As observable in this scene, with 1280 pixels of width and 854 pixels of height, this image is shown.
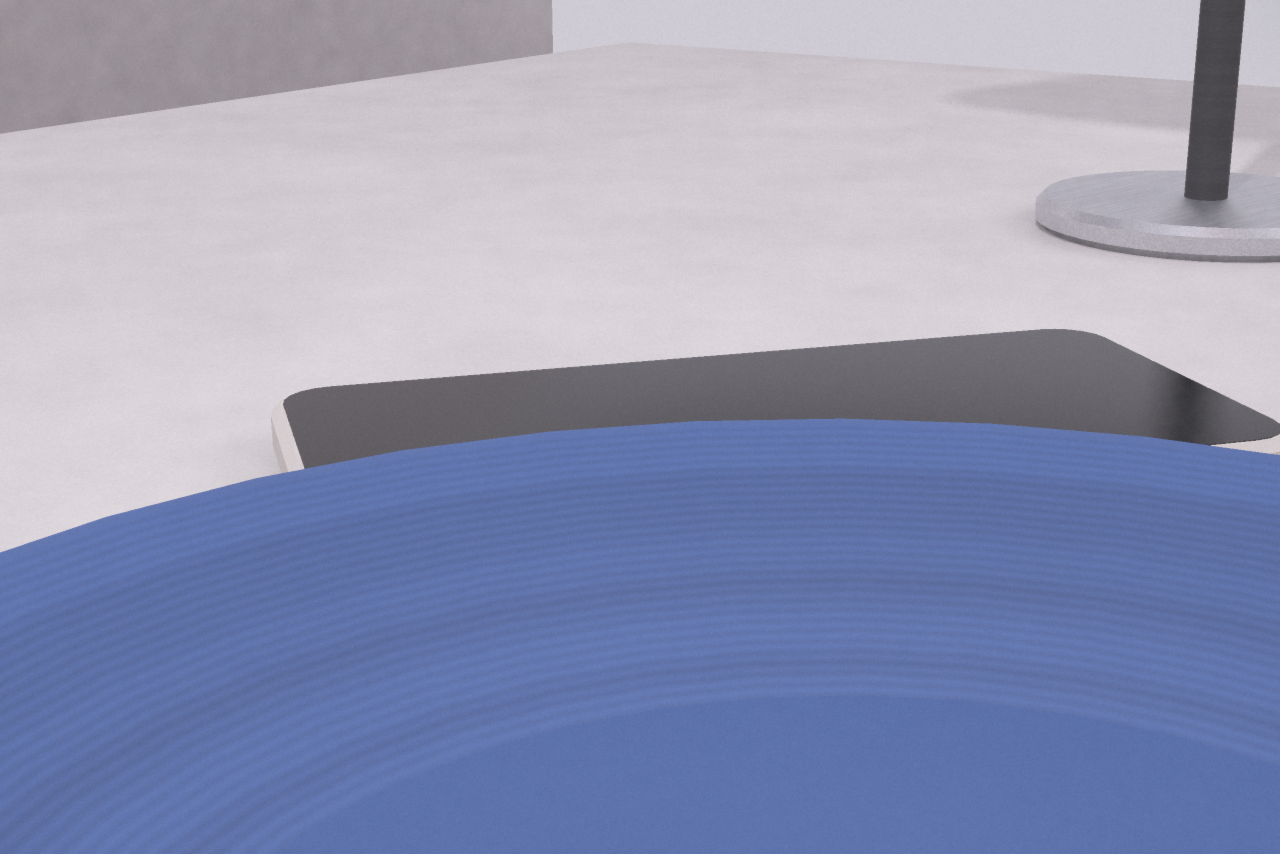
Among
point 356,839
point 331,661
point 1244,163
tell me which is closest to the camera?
point 356,839

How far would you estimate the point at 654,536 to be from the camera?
221mm

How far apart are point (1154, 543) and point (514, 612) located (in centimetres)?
7.5

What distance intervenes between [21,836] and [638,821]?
56 mm

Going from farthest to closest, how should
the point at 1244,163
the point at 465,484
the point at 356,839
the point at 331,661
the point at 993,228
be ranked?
the point at 1244,163
the point at 993,228
the point at 465,484
the point at 331,661
the point at 356,839

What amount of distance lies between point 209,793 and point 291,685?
0.019 metres

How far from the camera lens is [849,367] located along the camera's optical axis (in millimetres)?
312

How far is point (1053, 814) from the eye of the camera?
0.580 feet

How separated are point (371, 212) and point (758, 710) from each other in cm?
31.5

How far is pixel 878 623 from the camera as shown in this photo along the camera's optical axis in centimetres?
21.0

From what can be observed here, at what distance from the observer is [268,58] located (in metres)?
4.336

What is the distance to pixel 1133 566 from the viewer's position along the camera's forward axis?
0.214 metres

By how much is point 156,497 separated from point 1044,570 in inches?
5.28

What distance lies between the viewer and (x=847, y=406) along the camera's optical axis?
0.953ft

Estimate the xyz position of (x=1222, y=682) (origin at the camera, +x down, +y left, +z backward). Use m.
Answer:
(0.027, -0.062, -0.197)

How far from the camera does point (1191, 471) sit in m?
0.225

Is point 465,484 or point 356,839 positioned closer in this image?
point 356,839

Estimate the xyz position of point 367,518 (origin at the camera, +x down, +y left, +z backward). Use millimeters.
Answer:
(11, 32, -216)

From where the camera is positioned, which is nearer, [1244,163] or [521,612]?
[521,612]

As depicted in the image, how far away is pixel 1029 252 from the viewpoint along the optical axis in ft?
1.435

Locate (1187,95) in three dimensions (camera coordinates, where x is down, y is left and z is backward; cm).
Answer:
(-12.6, -20.9, -70.5)

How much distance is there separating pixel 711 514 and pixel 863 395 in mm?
78
